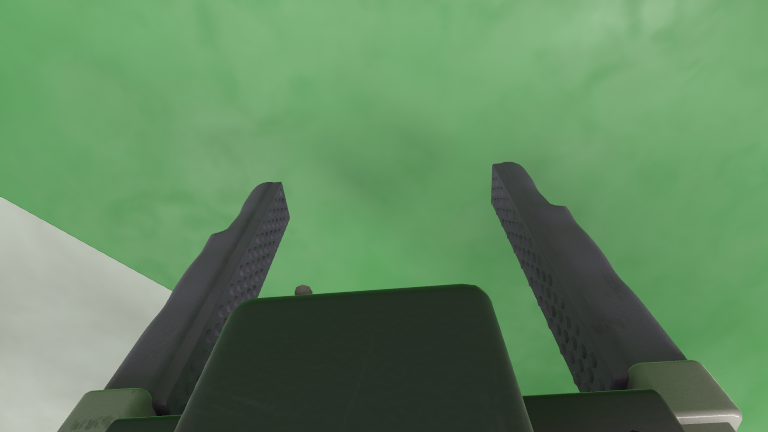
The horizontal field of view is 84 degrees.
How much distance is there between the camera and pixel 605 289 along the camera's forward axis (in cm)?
9.3

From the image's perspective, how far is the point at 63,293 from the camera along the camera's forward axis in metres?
1.274

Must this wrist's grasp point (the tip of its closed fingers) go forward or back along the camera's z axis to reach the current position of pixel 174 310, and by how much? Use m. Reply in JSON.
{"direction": "back", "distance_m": 0.067}

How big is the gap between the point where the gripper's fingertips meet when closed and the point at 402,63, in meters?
0.072

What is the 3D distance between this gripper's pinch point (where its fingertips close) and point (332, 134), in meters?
0.067

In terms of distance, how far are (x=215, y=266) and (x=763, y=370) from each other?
376mm

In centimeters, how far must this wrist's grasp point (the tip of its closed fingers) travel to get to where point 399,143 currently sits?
6.0

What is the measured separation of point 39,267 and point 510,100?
4.862 ft

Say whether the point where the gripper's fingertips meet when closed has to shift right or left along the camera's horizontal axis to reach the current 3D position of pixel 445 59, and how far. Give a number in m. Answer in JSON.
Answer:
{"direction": "right", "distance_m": 0.028}

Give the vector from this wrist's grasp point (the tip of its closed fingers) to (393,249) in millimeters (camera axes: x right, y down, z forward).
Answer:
(4, 30, 85)

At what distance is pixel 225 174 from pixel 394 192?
0.303 feet

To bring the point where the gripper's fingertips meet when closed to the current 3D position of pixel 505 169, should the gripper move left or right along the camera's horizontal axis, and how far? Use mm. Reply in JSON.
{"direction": "right", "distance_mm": 43}

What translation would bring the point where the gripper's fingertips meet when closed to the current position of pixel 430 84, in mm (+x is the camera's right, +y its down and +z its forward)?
(21, -54, 38)

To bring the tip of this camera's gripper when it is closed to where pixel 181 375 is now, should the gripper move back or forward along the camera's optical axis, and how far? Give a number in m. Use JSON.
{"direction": "back", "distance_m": 0.083}

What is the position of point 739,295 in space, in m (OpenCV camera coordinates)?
(0.224, 0.050, 0.268)

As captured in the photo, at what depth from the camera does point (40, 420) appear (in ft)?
5.138

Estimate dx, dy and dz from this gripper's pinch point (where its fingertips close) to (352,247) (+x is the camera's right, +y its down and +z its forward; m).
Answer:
(-0.020, 0.028, 0.085)

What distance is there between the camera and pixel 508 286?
0.266 metres

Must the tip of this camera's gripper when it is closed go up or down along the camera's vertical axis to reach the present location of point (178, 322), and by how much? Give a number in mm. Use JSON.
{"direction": "down", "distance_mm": 34}

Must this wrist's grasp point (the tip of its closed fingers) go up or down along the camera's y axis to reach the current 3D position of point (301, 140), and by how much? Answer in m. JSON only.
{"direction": "up", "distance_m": 0.030}
